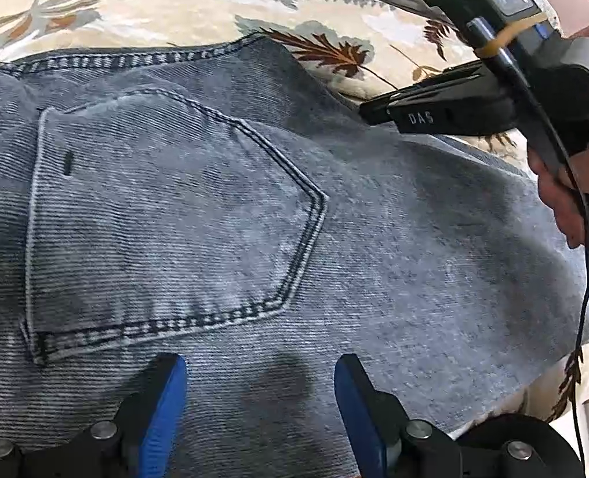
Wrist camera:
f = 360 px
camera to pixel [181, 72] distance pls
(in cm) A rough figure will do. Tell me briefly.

Along the camera's viewing axis, pixel [181, 72] is 19 centimetres out.

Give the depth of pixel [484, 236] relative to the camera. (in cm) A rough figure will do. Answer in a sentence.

From where the picture was taken, pixel [484, 236] is about 22 centimetres away.

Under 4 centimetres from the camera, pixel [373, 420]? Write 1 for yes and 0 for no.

0

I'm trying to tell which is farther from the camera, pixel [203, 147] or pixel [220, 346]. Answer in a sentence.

Of pixel [203, 147] and pixel [220, 346], the one sitting further away is pixel [203, 147].

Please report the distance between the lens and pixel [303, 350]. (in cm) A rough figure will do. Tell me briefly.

The camera depth at pixel [303, 350] is 14 centimetres.

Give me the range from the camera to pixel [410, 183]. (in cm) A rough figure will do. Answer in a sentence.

In this image, the depth of pixel [410, 183] is roughly 21 centimetres.

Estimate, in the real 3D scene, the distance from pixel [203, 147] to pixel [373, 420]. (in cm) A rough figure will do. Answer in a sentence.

Taking depth into account, pixel [203, 147] and pixel [373, 420] are 13 centimetres apart.

